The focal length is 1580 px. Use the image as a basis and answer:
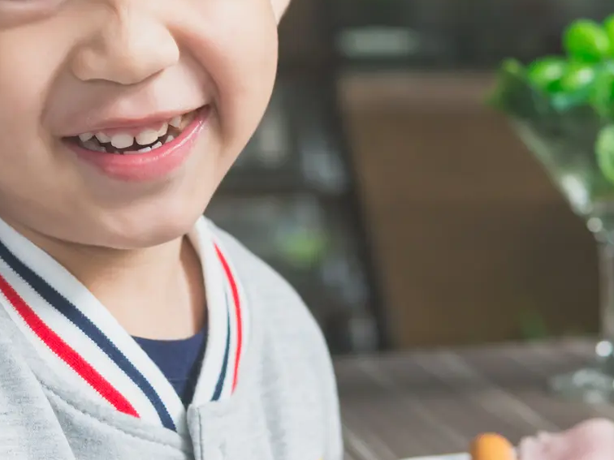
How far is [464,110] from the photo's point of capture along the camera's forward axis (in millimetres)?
2516

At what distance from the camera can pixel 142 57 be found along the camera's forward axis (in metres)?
0.59

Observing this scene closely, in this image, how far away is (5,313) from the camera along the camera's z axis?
0.65 m

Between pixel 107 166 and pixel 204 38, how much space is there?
0.06m

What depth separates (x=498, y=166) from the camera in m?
2.55

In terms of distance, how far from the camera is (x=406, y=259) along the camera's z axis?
2.59 m

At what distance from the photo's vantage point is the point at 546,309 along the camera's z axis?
2.65m

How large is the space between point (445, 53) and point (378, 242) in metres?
0.39

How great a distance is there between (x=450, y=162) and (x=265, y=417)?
1.80 meters

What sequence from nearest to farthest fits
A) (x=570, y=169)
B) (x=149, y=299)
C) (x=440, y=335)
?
(x=149, y=299) < (x=570, y=169) < (x=440, y=335)

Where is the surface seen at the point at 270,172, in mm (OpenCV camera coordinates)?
(-63, -102, 2787)

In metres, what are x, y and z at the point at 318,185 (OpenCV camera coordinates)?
(0.02, -0.08, 2.78)

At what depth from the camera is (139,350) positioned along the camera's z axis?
2.22 ft

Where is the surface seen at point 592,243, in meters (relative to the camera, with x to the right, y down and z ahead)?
(0.47, 0.02, 2.59)

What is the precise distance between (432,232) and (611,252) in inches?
57.6

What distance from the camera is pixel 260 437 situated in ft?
2.38

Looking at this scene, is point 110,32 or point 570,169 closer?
point 110,32

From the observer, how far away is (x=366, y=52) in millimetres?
2732

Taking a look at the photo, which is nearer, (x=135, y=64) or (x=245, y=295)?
(x=135, y=64)

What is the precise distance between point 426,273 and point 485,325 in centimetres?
14

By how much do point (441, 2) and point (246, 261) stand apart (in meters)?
1.98

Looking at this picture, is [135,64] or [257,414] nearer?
[135,64]

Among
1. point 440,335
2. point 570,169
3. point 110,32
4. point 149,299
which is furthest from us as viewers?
point 440,335
